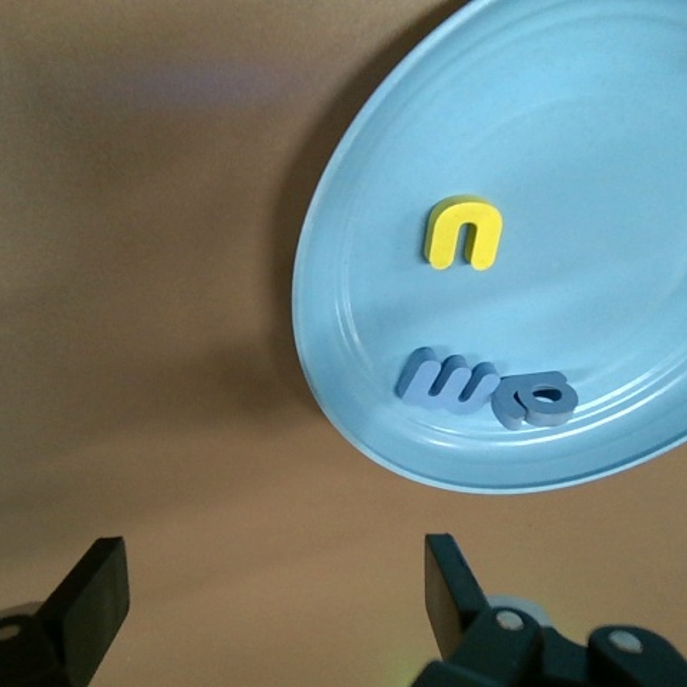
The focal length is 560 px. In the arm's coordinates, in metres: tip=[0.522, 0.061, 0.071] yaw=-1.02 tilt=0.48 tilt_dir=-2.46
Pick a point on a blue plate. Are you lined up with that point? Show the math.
Blue plate: at (607, 120)
Where the gripper would land: (272, 391)
Offset right in the image ≈ 0.110 m
Offset up in the image ≈ 0.103 m
Image right, in the arm's axes = (cos(yaw), sin(yaw)) = (cos(-1.02), sin(-1.02)) = (0.523, -0.852)
Image up, in the arm's axes = (-sin(yaw), cos(yaw)) = (0.852, 0.523)
Move = offset right × image right + offset up × image up = 0.110 × (0.523, -0.852) + 0.103 × (0.852, 0.523) = (0.145, -0.040) m
Goal = tip + move = (0.522, 0.061) + (0.145, -0.040) = (0.667, 0.021) m
Length of the move = √(0.145² + (-0.040)²) = 0.150 m
Lined up (within 0.02 m)? 0.150 ≥ 0.02, so no
